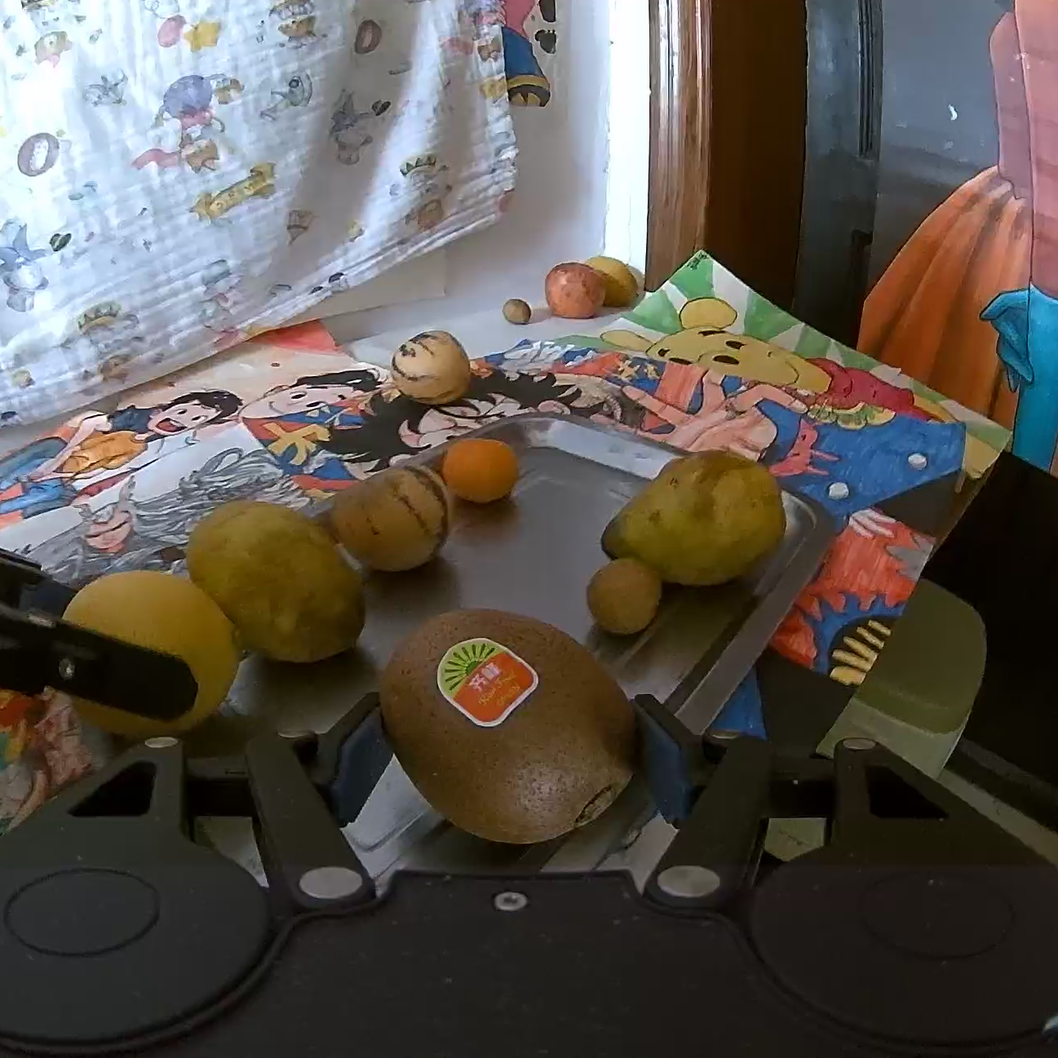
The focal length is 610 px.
If the cartoon-print cloth @ <195, 455> were dragged vertically to the bottom of the photo, would the bottom-left quarter contain it? yes
Would the part of the cartoon-print cloth @ <195, 455> be in the half of this photo touching the neighbouring image if the neighbour went on the left? yes
If a gradient fades the image to black at its top edge, which of the brown kiwi @ <509, 724> or the apple @ <574, 289> would be dimmed more? the apple
